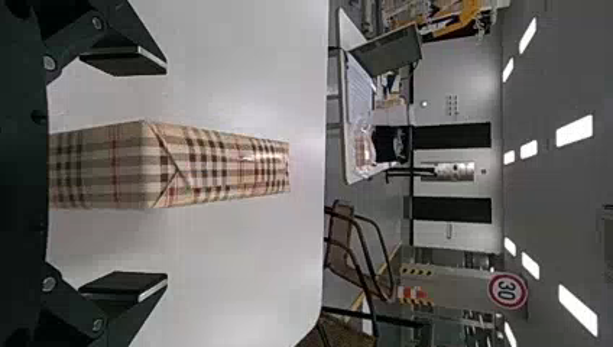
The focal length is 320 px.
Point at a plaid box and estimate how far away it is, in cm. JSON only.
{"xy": [140, 164], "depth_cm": 10.1}
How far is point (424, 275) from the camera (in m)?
7.367
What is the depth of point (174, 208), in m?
0.246
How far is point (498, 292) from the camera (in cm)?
408.2
